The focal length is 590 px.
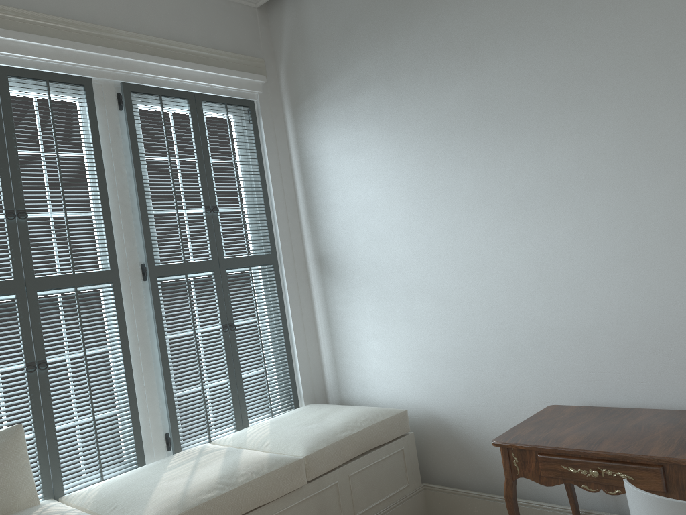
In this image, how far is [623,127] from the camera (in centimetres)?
246

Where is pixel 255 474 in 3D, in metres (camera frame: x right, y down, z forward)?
(-0.36, 0.90, 2.45)

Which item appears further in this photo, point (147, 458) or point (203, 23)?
point (203, 23)

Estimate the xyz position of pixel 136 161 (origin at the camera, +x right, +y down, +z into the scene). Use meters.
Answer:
(-1.07, -0.50, 3.07)

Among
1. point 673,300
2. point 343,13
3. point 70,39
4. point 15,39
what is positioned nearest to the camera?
point 673,300

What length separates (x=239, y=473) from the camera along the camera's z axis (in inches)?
96.6

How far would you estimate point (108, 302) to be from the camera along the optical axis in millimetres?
2887

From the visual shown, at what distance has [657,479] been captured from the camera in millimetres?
1884

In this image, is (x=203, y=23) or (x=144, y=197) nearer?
(x=144, y=197)

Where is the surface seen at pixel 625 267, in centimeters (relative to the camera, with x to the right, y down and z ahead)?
(119, 4, 250)

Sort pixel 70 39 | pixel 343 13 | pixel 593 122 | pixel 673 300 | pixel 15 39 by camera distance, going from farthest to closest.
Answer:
pixel 343 13 > pixel 70 39 > pixel 15 39 > pixel 593 122 > pixel 673 300

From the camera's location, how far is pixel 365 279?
350 centimetres

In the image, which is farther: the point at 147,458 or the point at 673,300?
the point at 147,458

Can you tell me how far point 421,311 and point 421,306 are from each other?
3 cm

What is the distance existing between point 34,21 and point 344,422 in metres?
2.44

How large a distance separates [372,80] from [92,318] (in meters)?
1.94

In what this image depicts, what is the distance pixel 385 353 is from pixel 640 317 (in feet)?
4.66

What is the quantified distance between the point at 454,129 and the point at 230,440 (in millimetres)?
1971

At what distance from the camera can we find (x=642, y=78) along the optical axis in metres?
2.39

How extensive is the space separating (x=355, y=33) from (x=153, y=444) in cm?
248

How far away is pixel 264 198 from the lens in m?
3.66

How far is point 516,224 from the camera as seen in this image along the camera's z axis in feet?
9.24

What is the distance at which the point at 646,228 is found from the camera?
7.97 feet
